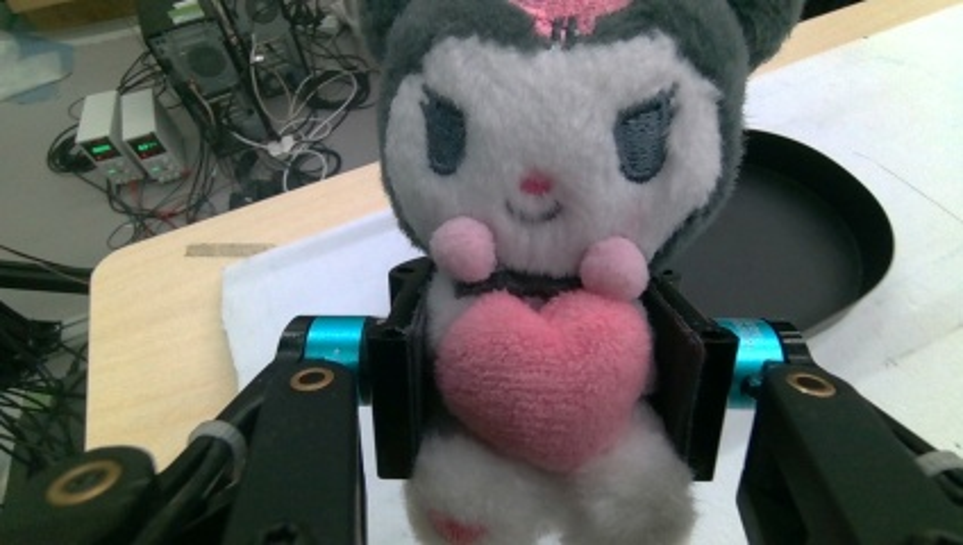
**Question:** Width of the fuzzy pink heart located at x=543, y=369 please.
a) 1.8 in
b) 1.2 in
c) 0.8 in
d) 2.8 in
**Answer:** b) 1.2 in

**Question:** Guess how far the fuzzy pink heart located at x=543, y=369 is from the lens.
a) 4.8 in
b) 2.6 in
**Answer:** b) 2.6 in

